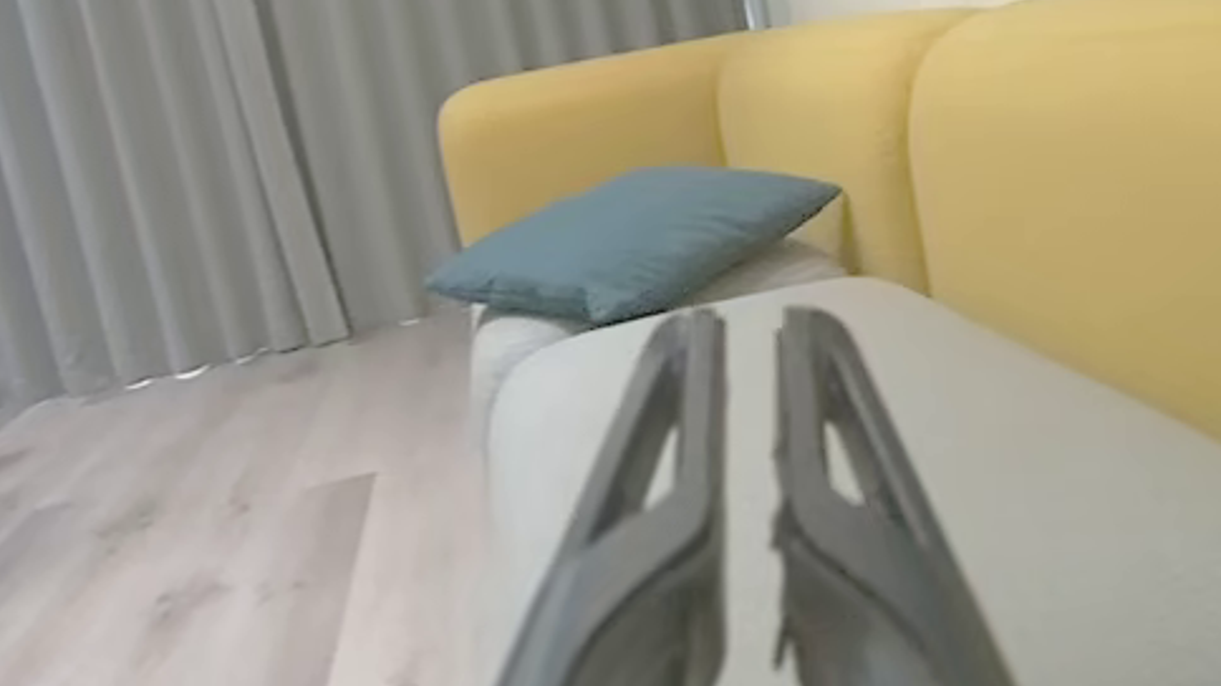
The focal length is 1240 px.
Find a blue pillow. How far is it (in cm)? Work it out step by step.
Pixel: (624, 245)
Edge pixels: (488, 307), (800, 177)
Size in the image = sqrt((800 - 488)^2 + (307 - 177)^2) = 338 px
Real size ≈ 50.0 cm
Distance = focal length * real size / size in the image = 1240 * 50.0 / 338 = 183.4 cm
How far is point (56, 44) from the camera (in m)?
3.375
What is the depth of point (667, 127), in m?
2.851
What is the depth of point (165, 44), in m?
3.430
